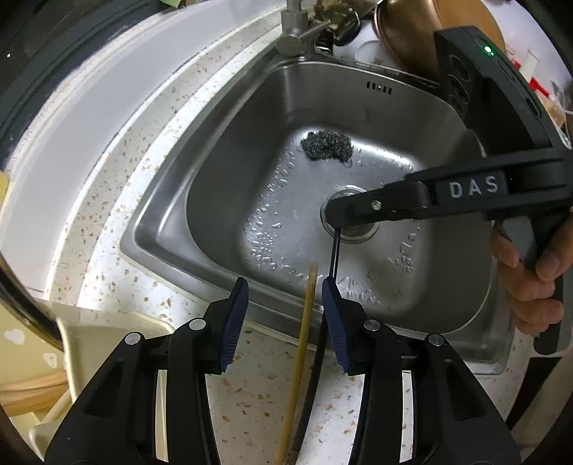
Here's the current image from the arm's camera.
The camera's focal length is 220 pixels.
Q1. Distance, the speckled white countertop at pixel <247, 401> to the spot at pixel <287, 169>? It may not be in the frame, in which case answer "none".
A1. about 38.7cm

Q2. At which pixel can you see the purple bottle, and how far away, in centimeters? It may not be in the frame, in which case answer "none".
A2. none

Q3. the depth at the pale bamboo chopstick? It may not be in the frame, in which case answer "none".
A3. about 13.0cm

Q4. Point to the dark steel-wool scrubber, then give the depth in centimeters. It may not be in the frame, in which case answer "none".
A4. <327, 144>, 41.0cm

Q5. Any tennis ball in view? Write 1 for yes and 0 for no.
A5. 0

